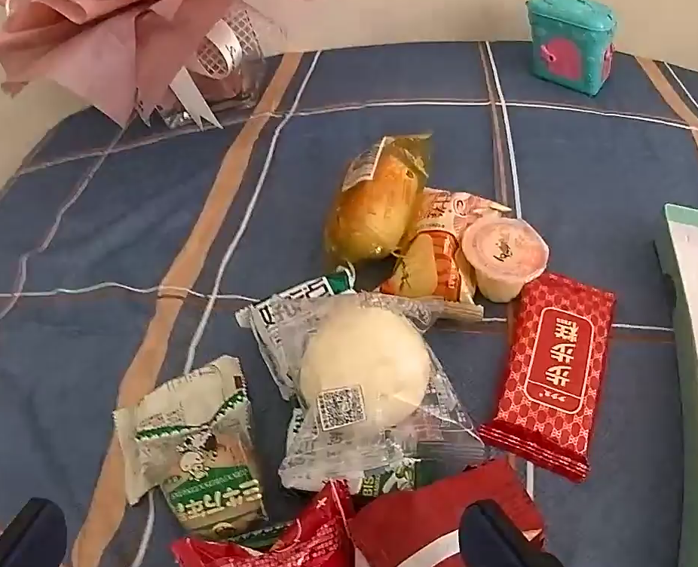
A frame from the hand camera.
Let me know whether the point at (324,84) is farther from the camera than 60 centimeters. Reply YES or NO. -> NO
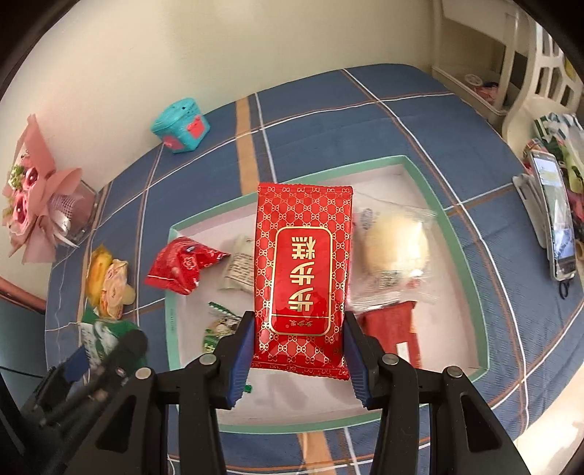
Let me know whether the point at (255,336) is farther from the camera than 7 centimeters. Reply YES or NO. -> YES
